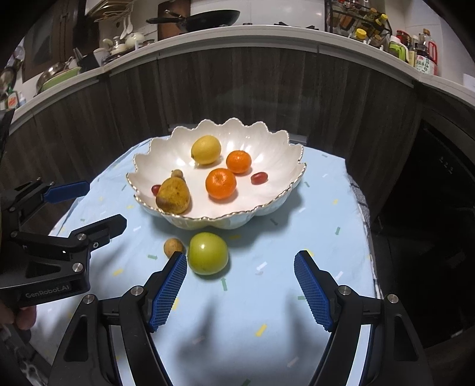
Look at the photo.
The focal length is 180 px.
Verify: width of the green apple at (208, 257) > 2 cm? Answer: yes
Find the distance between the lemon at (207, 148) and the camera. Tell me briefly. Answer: Approximately 31.8 cm.
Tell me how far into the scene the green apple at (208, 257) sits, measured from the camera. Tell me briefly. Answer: Approximately 17.7 cm.
